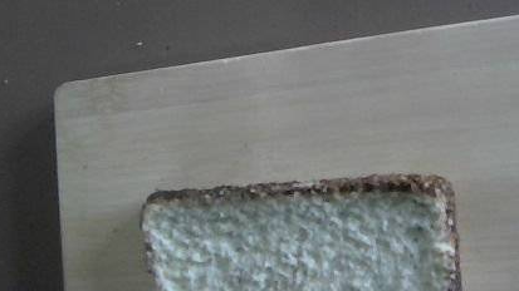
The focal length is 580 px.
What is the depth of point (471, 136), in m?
0.202
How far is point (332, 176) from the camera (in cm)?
21.2
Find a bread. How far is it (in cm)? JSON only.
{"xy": [317, 276], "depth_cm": 19.6}
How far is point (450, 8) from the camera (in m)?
0.218
